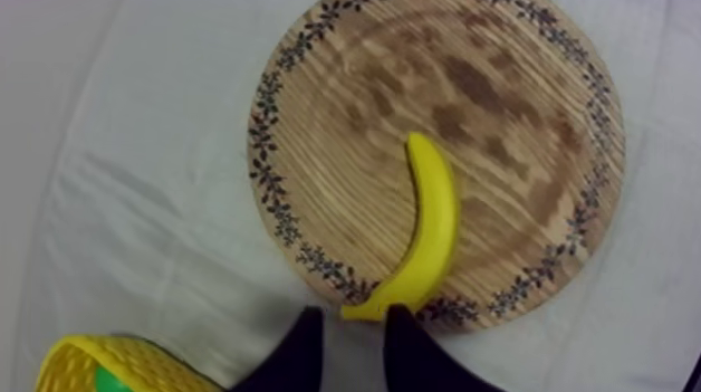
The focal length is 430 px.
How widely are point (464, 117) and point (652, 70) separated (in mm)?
190

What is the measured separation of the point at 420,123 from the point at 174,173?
9.79 inches

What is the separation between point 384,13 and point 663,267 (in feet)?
1.131

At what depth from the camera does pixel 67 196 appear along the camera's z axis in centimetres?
44.6

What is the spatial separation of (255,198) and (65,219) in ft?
0.888

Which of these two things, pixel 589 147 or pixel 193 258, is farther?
pixel 193 258

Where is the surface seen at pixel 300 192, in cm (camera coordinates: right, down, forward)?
(-4.4, -0.3, 38.2)

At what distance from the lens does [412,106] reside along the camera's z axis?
365 millimetres

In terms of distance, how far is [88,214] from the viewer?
444 millimetres

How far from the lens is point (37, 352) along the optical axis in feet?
1.445

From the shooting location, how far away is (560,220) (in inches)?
13.12

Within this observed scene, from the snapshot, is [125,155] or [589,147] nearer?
[589,147]

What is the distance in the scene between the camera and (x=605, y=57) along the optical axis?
324mm

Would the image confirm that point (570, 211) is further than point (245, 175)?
No

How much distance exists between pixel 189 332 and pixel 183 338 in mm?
11

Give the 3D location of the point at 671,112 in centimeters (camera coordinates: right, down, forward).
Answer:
(29.1, -7.7, 30.7)

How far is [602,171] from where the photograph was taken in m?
0.325

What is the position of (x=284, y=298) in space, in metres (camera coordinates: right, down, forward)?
(-0.061, 0.094, 0.386)

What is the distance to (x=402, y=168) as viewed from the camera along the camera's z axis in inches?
14.41

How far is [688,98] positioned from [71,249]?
689 mm

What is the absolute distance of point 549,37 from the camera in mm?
336
